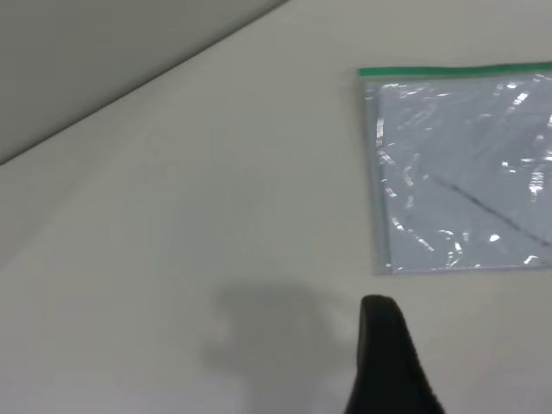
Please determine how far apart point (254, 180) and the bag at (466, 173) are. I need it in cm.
approx 24.0 cm
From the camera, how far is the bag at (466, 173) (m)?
It's 0.602 m away.
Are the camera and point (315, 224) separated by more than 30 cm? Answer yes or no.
yes
